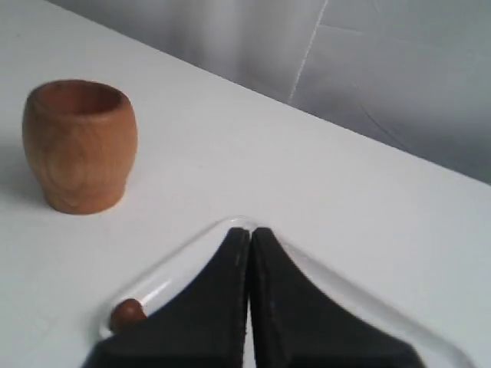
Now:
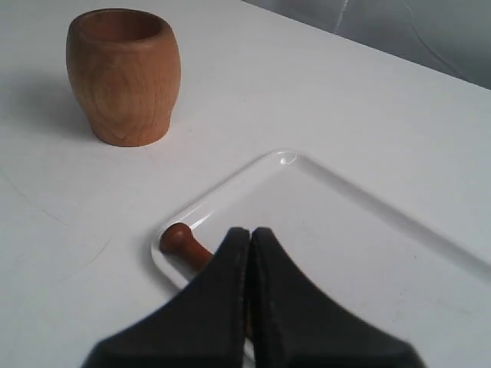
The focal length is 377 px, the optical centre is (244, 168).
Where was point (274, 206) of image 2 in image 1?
hidden
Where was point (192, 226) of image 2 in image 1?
[142, 299]
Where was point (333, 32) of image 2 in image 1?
[288, 102]
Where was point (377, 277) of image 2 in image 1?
hidden
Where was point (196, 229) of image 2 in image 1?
[145, 302]
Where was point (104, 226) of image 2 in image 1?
[48, 301]
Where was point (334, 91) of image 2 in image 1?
[287, 159]
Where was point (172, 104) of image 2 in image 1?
[128, 173]
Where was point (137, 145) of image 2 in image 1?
[90, 213]
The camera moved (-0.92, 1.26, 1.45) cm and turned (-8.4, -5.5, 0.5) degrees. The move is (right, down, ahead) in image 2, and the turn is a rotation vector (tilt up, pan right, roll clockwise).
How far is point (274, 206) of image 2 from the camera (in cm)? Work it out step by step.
In image 1: hidden, so can't triangulate
Depth by eye ≈ 34.8 cm
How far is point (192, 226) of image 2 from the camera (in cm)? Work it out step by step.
In image 1: (142, 299)
Lens distortion: small
With the camera's turn undone = (142, 299) rotated by (8.4, 5.5, -0.5) degrees = (184, 238)
Parallax in y = 238 - 226 = 12 px
Pixels from centre = 238 - 168 = 70 px
Depth = (focal length × move down - pixels from centre × move ahead) / parallax = (377 × 1.26 - 70 × 1.45) / 12 = (475.02 - 101.5) / 12 = 373.52 / 12 = 31.1 cm
